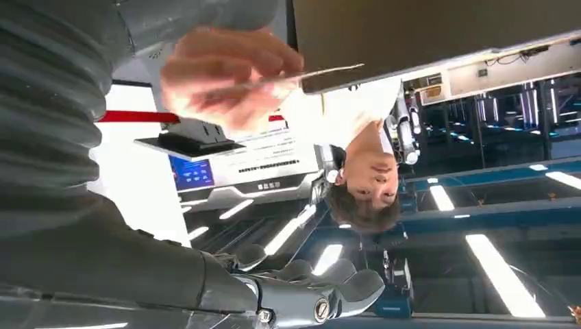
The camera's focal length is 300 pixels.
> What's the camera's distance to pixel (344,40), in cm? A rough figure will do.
23 cm.
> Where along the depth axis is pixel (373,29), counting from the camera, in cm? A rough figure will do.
22 cm.
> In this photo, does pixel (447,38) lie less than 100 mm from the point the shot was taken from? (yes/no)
No.
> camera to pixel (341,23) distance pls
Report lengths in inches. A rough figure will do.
9 in.
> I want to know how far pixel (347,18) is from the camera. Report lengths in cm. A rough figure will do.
23 cm.
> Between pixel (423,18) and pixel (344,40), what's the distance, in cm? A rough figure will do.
6 cm.
